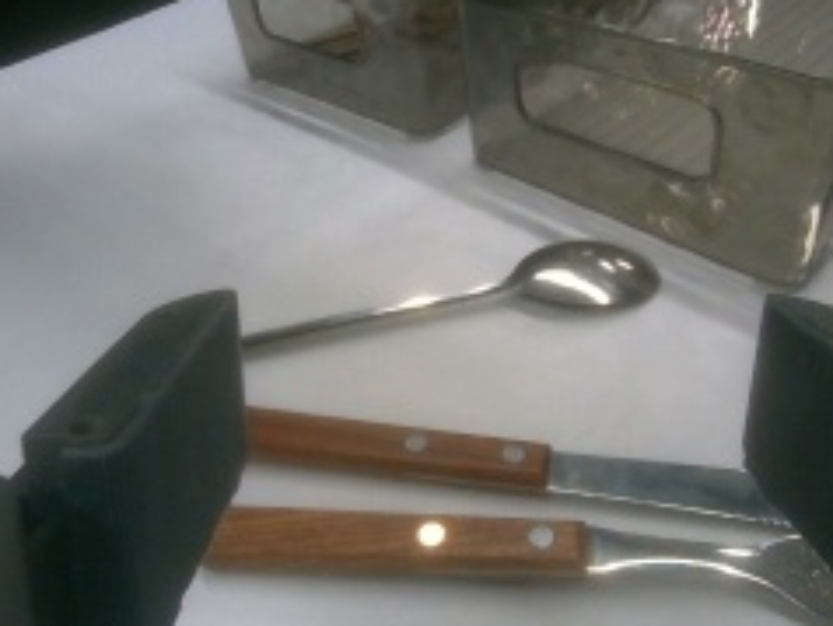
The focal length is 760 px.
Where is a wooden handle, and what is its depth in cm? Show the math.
Position in the image: (271, 540)
Edge pixels: (396, 571), (398, 515)
Apparent span = √((398 − 396)² + (571 − 515)²) = 56 px
Actual span ≈ 1.3 cm
Distance from the camera = focal length × actual span / apparent span = 760 × 1.3 / 56 = 17.6 cm
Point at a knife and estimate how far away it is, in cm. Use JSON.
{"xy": [288, 435], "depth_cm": 22.1}
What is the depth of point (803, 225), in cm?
23.6
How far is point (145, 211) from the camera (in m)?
0.344
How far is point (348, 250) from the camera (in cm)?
30.3
